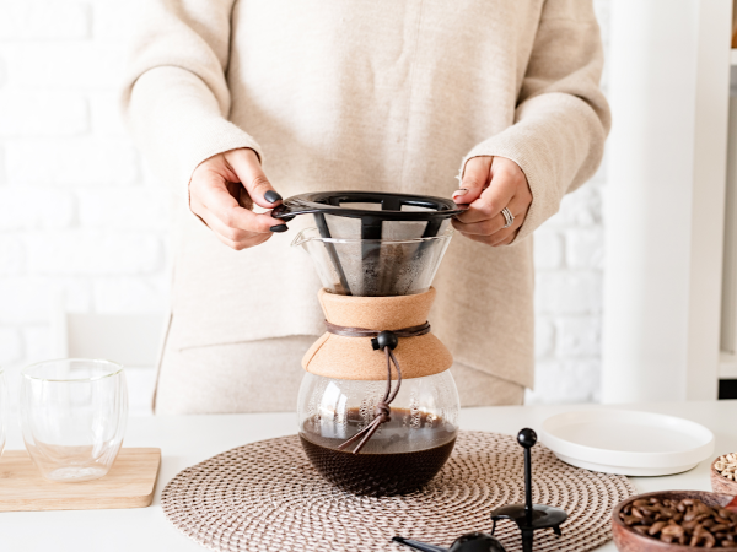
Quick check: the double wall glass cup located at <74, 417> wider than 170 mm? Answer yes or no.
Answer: no
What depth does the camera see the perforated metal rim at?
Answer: 902 mm
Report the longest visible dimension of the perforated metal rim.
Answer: 144 mm
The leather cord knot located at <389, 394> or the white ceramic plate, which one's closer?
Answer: the leather cord knot
